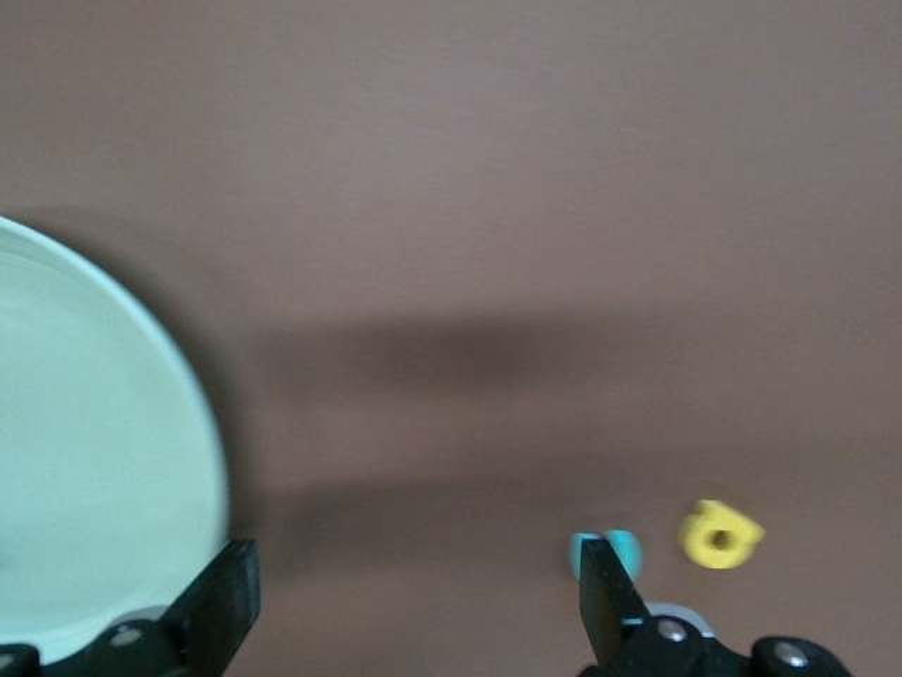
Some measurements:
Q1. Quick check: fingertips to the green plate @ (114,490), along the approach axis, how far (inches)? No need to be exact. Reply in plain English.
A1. The forward offset of the green plate @ (114,490) from the gripper's fingertips along the tool axis is 2 inches.

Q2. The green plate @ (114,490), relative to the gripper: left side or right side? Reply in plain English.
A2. In this image, the green plate @ (114,490) sits on the gripper's left.

